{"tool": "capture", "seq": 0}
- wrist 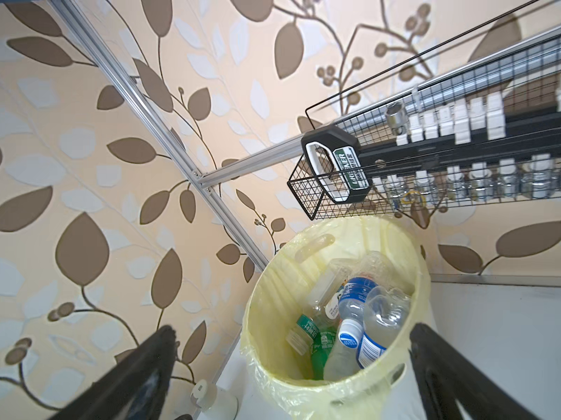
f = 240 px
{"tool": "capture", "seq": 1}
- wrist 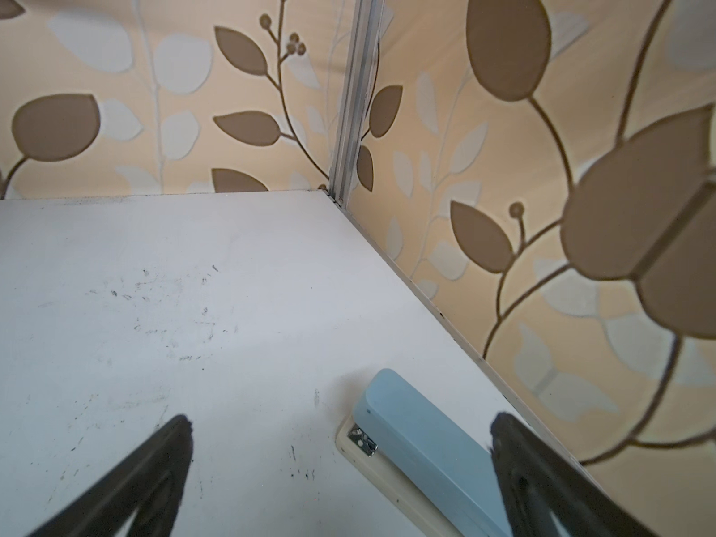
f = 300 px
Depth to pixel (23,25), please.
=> The depth is 0.31 m.
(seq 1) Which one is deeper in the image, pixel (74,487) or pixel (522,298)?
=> Pixel (522,298) is more distant.
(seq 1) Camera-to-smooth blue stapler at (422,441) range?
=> 0.18 m from the camera.
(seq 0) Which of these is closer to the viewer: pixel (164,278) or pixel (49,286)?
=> Closer: pixel (49,286)
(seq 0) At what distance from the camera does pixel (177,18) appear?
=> It's roughly 0.47 m from the lens.
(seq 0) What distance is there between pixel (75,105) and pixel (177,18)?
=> Approximately 0.33 m.
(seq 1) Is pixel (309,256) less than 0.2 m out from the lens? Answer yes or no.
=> No
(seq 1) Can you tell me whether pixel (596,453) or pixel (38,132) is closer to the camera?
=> The nearer one is pixel (596,453).
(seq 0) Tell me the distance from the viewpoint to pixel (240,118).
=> Its depth is about 0.55 m.
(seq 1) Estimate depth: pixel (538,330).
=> Maybe 0.34 m.
